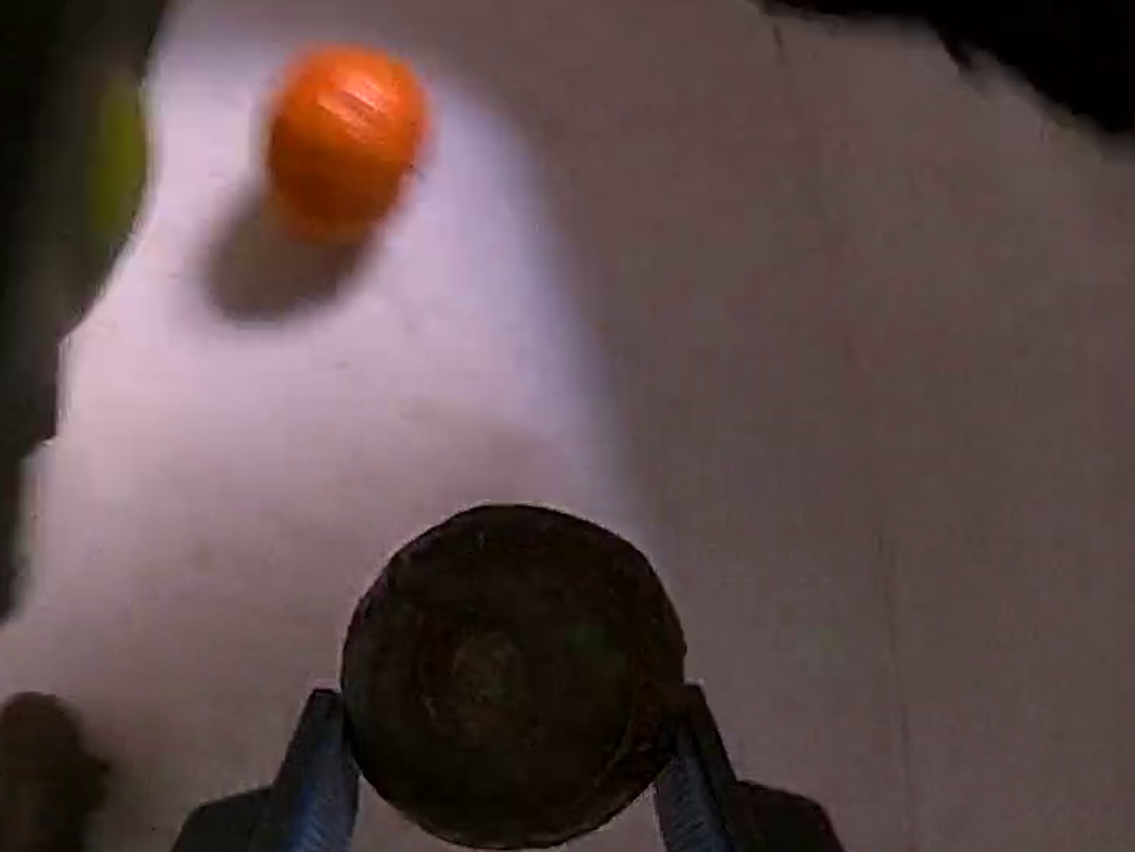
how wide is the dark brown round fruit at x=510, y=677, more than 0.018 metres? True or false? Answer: true
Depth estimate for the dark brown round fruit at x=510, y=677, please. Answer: 105 millimetres
